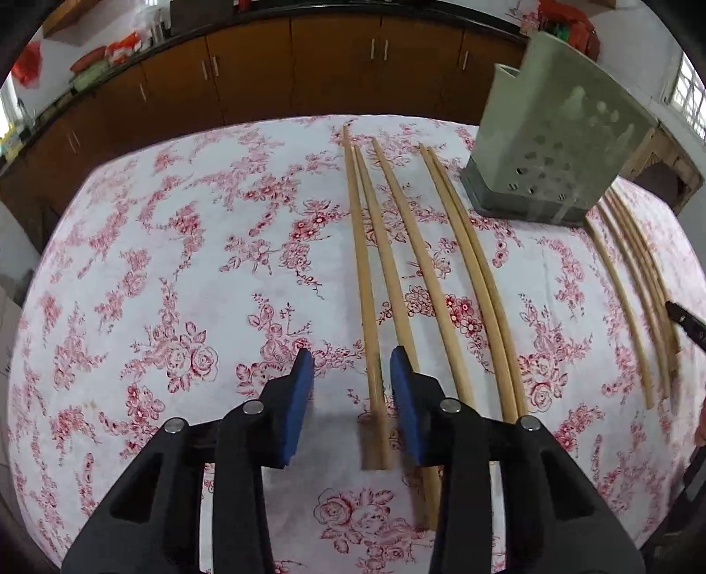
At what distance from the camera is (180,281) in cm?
15.0

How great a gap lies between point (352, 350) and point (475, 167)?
16.6cm

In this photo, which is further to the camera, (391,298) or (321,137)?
(321,137)

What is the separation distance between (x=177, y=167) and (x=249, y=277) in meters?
0.171

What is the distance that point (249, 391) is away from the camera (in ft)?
0.395

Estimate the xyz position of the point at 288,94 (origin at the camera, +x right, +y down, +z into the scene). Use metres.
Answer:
(-0.302, -0.915, 1.034)

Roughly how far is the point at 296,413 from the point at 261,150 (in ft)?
0.727

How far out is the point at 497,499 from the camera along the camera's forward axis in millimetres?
92

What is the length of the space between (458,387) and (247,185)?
0.201 metres

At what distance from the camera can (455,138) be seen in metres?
0.239

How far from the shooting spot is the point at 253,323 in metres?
0.138

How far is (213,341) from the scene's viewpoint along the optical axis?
132 millimetres

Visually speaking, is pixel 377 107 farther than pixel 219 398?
Yes

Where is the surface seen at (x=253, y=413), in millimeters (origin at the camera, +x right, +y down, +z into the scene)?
(-30, 38, 72)

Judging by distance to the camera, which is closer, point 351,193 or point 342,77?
point 351,193

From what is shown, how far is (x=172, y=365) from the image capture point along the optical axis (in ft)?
0.404

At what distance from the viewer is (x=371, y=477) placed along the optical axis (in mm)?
102
